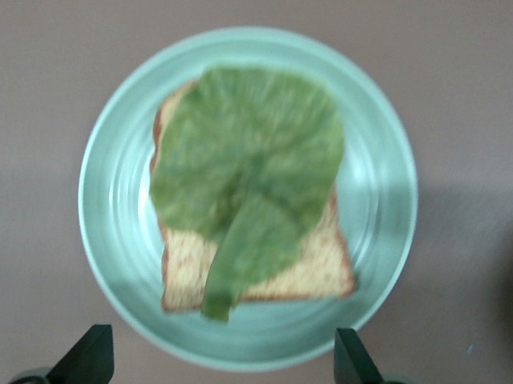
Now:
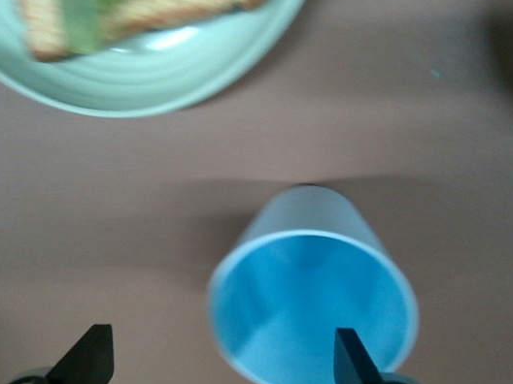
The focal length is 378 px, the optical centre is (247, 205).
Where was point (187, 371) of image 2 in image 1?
out of view
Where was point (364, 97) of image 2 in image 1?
[416, 359]
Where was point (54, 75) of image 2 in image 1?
[175, 325]
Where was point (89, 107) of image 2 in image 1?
[202, 353]
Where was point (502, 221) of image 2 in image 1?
out of view
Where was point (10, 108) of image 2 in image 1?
[117, 333]
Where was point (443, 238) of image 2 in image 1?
out of view
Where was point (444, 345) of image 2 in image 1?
out of view
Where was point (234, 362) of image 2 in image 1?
out of view
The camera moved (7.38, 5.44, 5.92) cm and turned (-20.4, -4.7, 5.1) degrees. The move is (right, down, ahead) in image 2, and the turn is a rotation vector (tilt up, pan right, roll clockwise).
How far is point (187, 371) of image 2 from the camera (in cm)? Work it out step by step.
Match in image 1: out of view, so can't triangulate
Estimated depth ≈ 27.1 cm
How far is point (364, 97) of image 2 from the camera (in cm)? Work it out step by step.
Match in image 1: (416, 359)
Lens distortion: small
Without the rotation = (416, 359) rotated by (20.4, 4.7, -5.1) degrees = (448, 204)
Parallax in y = 204 − 97 = 107 px
Pixels from centre = 204 − 205 = -1 px
Depth = (focal length × move down − pixels from centre × move ahead) ÷ parallax = (378 × 5.44 − (-1) × 5.92) ÷ 107 = (2056.32 − (-5.92)) ÷ 107 = 2062.24 ÷ 107 = 19.3 cm
